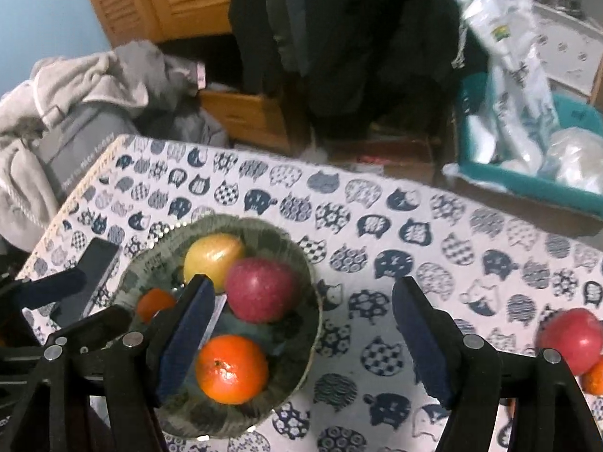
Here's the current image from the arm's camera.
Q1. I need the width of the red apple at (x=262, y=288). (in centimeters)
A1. 6.9

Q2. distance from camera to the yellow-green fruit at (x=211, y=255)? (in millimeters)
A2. 288

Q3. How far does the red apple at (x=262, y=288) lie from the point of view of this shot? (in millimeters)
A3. 251

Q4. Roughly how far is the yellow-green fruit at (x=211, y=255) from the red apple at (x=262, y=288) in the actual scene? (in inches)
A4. 2.8

